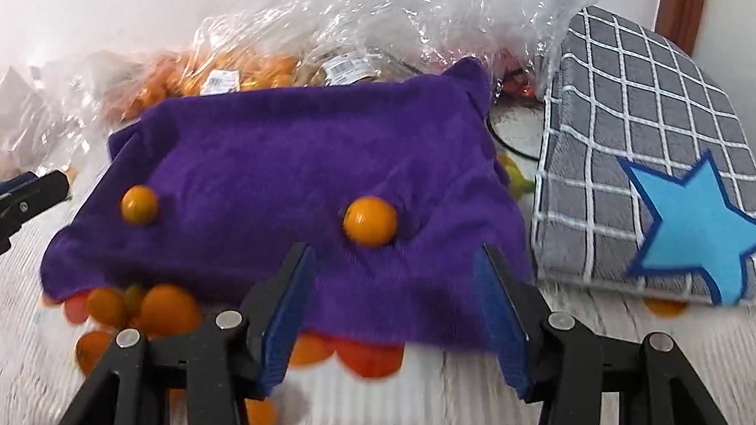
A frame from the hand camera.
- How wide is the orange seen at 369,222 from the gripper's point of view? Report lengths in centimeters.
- Around 3.4 centimeters, I'd say.
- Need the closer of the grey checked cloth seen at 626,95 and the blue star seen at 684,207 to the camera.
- The nearer one is the blue star.
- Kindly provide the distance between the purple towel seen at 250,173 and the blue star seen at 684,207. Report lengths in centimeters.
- ~36.1 centimeters
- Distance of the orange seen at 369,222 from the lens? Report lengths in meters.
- It's about 0.219 meters away.
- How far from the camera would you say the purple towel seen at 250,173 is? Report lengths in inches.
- That's 11.5 inches.
